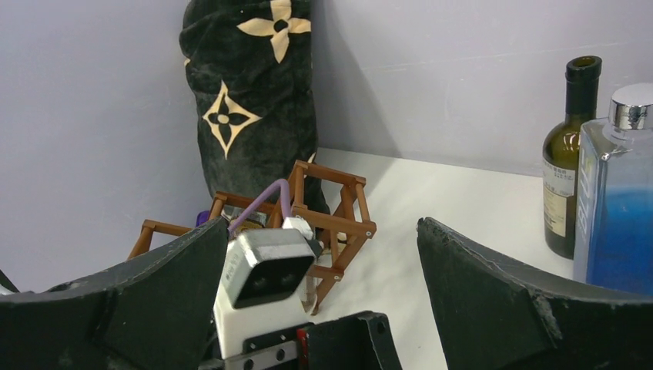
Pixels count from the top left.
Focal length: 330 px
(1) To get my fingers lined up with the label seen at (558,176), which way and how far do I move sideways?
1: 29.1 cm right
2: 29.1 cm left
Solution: 1
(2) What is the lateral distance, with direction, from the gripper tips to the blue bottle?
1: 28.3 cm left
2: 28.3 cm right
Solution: 2
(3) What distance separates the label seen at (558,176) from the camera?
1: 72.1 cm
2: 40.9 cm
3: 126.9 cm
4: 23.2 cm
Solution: 2
